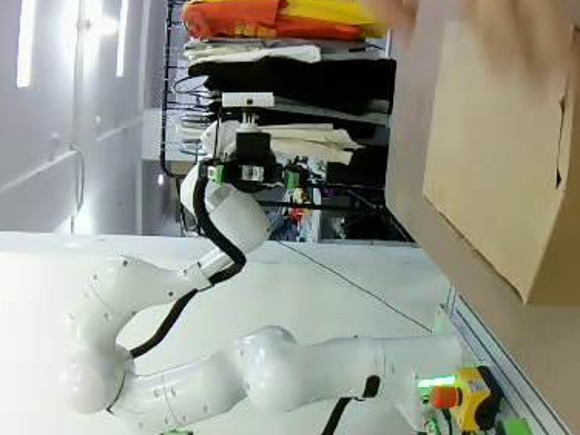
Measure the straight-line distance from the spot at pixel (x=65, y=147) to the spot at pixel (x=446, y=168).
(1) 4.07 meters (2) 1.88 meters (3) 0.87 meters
1

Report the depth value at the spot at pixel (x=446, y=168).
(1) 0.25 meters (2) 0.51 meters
2

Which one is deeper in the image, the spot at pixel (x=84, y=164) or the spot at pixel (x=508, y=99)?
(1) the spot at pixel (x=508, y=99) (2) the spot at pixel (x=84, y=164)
2

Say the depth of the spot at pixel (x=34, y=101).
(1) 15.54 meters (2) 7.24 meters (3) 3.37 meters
3

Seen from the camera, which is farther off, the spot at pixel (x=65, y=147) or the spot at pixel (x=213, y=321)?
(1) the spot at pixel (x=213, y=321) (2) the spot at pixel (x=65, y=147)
2

